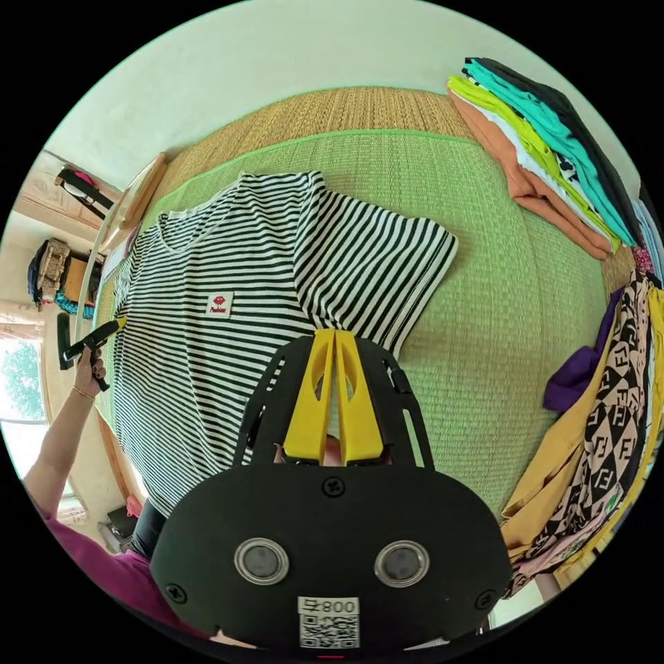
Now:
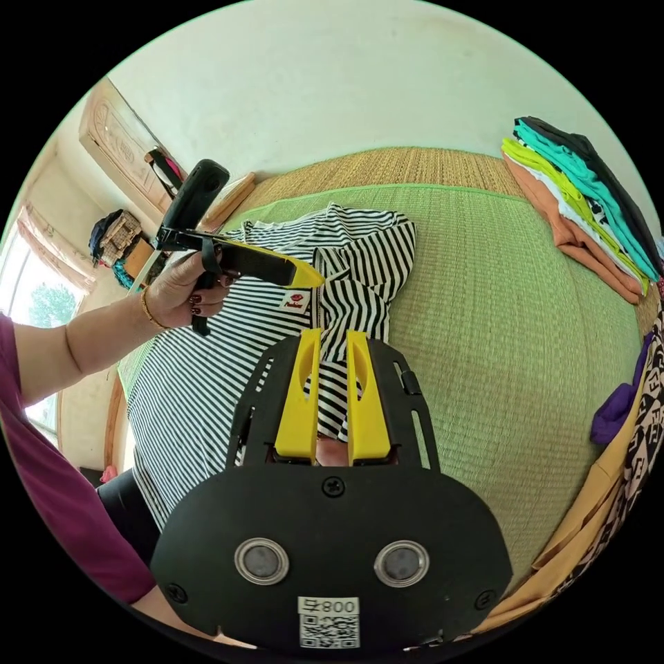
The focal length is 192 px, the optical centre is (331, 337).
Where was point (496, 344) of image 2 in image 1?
[436, 322]
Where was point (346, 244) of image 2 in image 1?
[261, 222]
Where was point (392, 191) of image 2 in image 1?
[313, 145]
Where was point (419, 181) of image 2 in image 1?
[345, 127]
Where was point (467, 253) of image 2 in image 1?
[403, 213]
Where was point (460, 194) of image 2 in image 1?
[395, 139]
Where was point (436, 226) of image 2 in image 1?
[365, 183]
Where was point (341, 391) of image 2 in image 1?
hidden
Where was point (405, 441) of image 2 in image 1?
on the gripper
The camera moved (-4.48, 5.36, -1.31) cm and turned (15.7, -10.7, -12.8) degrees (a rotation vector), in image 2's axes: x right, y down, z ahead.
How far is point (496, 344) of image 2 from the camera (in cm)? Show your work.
Same point in image 1: (436, 322)
Lens distortion: too large to triangulate
Estimated depth: about 16.9 cm
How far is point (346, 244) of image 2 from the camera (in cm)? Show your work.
Same point in image 1: (261, 222)
Lens distortion: too large to triangulate
Estimated depth: about 29.9 cm
